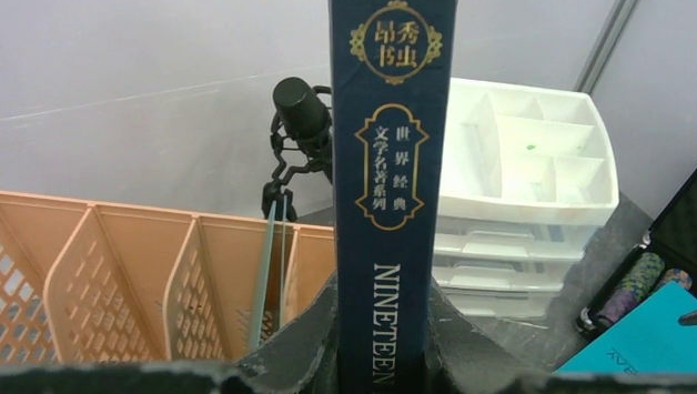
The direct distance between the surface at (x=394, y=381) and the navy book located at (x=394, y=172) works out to 44 mm.
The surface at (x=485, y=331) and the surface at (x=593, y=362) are 141 mm apart.
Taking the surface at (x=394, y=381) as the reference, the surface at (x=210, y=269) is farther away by 340 mm.
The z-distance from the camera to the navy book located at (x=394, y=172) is 71 mm.
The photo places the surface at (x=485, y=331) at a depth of 640 mm.
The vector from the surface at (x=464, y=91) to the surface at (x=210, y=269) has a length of 364 mm.
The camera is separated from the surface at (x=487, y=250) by 562 mm.
